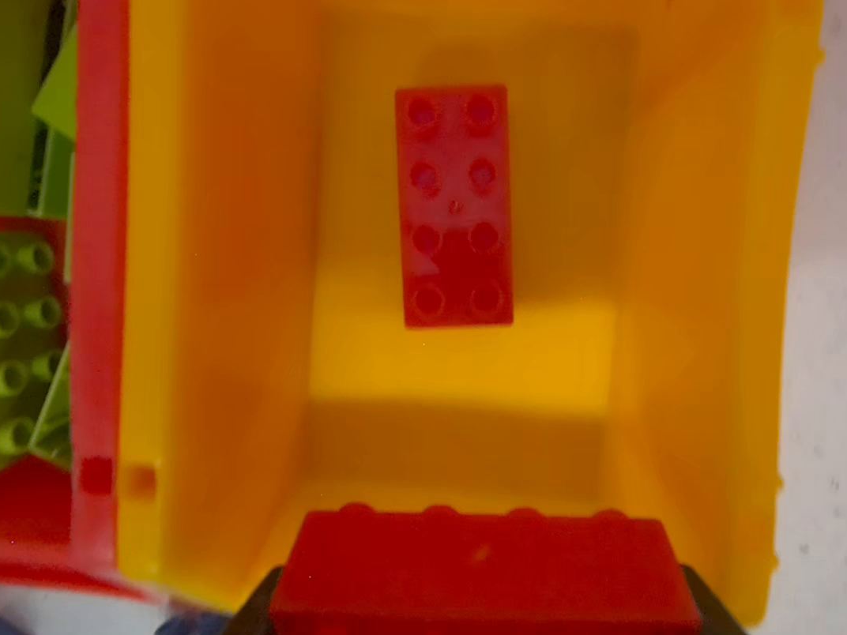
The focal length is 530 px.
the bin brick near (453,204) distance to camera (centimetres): 14.4
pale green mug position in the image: not found
